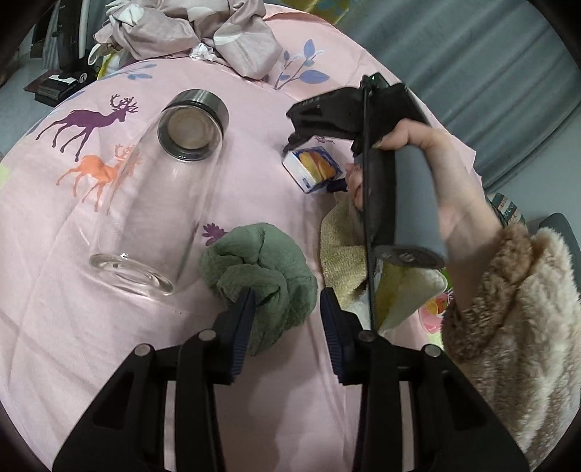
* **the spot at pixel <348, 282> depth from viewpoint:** 6.8 inches
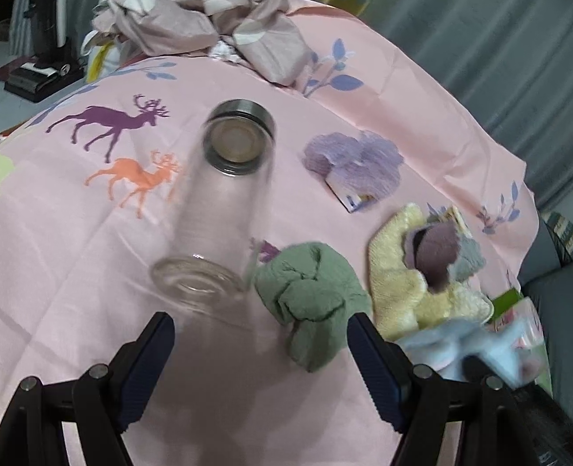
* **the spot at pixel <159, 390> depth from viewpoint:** 4.5 inches
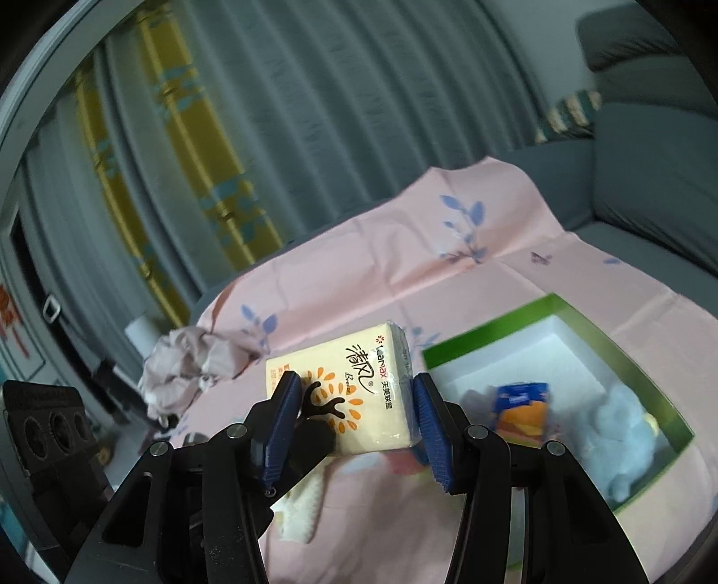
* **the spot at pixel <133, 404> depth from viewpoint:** 39.1 inches
